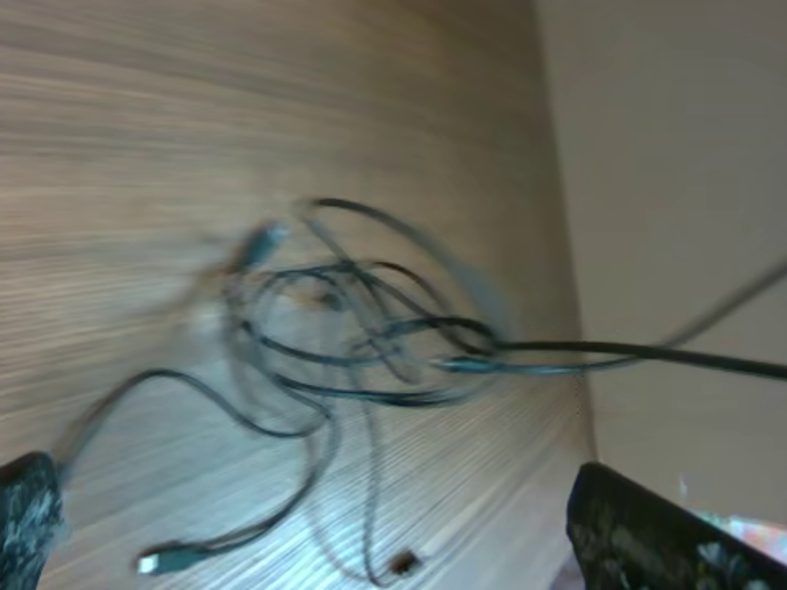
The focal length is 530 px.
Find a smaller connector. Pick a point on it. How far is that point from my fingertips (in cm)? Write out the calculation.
Where the fingertips would meet: at (315, 484), depth ~ 9.5 cm
Smaller connector: at (168, 558), depth ~ 28.7 cm
Ahead = object depth - fingertip depth = 28.7 - 9.5 = 19.2 cm
Right of the fingertips ~ -8.2 cm
Down from the fingertips ~ 10.8 cm
Straight-line distance = sqrt(ahead**2 + right**2 + down**2) = sqrt(19.2**2 + (-8.2)**2 + 10.8**2) = 23.5 cm
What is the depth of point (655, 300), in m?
0.720
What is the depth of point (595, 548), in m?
0.086
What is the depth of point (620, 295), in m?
0.748
